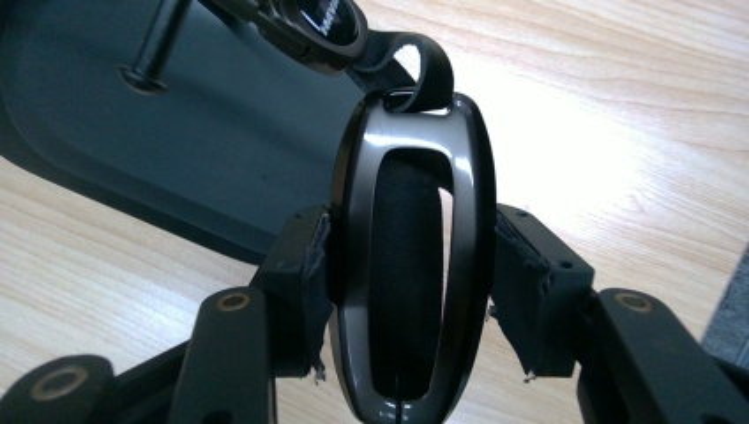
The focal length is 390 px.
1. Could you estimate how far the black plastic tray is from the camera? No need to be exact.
About 0.26 m from the camera.
